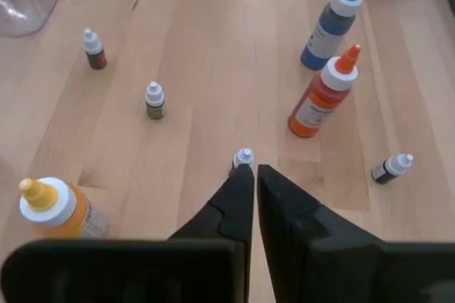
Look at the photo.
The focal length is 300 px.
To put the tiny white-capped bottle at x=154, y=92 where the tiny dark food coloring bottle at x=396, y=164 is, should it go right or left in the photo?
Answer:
right
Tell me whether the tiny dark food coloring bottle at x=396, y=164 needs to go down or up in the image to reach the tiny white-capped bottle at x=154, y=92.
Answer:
up
